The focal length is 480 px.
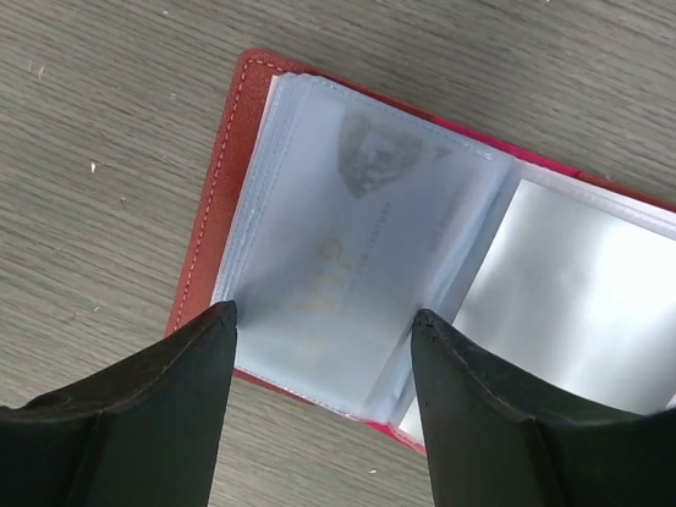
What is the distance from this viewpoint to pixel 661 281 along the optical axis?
14.2cm

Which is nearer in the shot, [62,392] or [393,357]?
[62,392]

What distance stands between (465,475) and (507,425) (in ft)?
0.09

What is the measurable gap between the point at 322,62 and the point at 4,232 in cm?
12.3

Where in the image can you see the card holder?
[353,249]

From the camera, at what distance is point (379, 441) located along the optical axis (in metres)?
0.17

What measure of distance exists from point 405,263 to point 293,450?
3.32 inches

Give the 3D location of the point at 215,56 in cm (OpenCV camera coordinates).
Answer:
(-3.6, -5.9, 14.2)

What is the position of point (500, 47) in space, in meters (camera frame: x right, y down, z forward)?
(0.046, -0.058, 0.135)

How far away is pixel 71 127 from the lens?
15.1cm

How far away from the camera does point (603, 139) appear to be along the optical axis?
0.14 m

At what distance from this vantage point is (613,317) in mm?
145

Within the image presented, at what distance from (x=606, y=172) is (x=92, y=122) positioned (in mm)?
158

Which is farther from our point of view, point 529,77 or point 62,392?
point 529,77

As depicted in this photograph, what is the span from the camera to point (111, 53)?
144 mm

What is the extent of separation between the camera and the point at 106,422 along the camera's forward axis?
0.208ft

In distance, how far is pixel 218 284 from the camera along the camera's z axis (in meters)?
0.15
